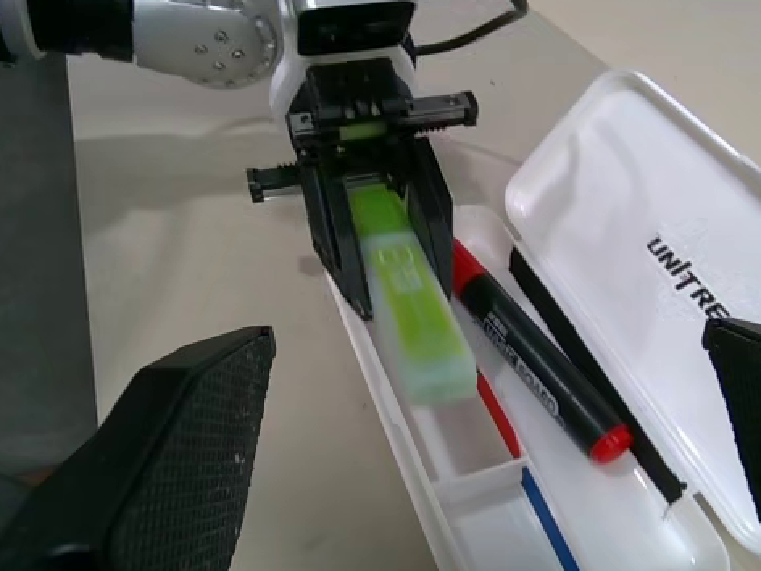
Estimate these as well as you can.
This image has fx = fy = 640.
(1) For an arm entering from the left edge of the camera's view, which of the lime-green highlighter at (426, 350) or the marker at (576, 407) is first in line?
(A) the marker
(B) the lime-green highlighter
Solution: (B) the lime-green highlighter
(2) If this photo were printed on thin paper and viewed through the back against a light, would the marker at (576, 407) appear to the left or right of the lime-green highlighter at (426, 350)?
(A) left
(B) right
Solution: (A) left
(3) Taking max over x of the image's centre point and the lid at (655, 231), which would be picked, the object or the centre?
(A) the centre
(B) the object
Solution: (B) the object
